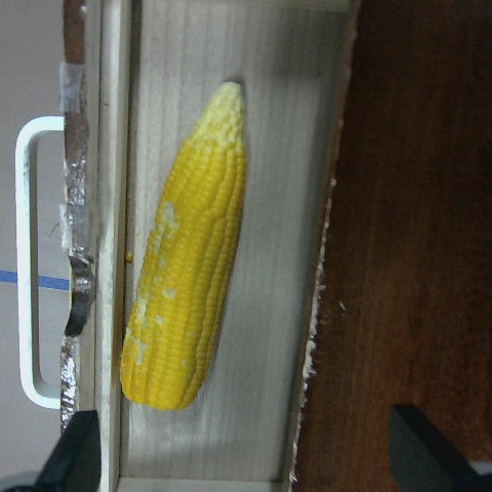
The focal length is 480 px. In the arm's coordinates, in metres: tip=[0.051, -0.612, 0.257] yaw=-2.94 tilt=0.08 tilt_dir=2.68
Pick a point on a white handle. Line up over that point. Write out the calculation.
White handle: at (27, 197)
Going straight down, the gripper lands at: (214, 319)
Offset right in the picture ≈ -0.104 m
Offset up in the picture ≈ 0.070 m
Picture right, in the arm's axes = (cos(yaw), sin(yaw)) = (cos(-2.94), sin(-2.94)) = (-0.980, -0.200)
Picture up, in the arm's axes = (-sin(yaw), cos(yaw)) = (0.200, -0.980)
Move = offset right × picture right + offset up × picture up = -0.104 × (-0.980, -0.200) + 0.070 × (0.200, -0.980) = (0.116, -0.048) m
Target = tip + move = (0.051, -0.612) + (0.116, -0.048) = (0.167, -0.660) m
Length of the move = √(0.116² + (-0.048)²) = 0.126 m
Lined up before moving (within 0.02 m)? 0.126 ≥ 0.02, so no
